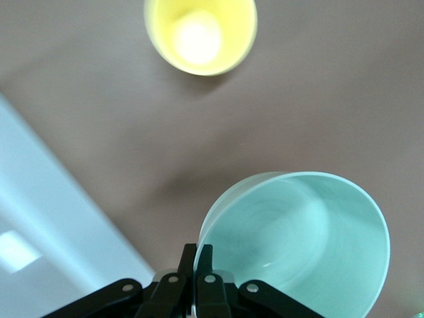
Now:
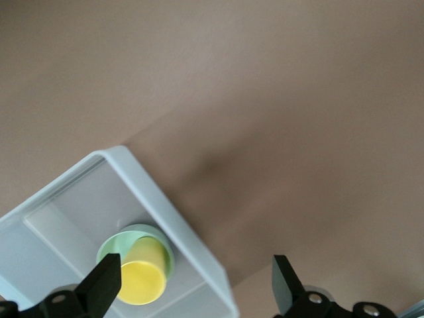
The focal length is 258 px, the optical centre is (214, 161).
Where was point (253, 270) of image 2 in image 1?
hidden
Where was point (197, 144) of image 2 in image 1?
[112, 105]
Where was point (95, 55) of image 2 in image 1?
out of view
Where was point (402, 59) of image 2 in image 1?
out of view
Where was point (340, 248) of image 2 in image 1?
hidden
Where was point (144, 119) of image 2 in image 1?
[20, 55]
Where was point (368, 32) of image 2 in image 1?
out of view
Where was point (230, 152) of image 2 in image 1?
[166, 120]
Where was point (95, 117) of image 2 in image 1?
out of view
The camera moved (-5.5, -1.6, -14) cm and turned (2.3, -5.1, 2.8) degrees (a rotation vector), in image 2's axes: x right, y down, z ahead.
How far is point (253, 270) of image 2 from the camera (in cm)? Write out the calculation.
Same point in image 1: hidden, so can't triangulate
Estimated depth ≈ 48.7 cm
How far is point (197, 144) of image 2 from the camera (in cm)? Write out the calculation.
Same point in image 1: (112, 105)
Lens distortion: small
Without the rotation = (112, 105) rotated by (-2.3, 5.1, -2.8) degrees = (136, 122)
Disparity in x = 136 - 197 = -61 px
Pixels from centre = 136 - 214 = -78 px
Depth = (focal length × move right - pixels from centre × move ahead) / disparity = (258 × (-5.5) - (-78) × (-14)) / (-61) = (-1419 - 1092) / (-61) = -2511 / (-61) = 41.2 cm
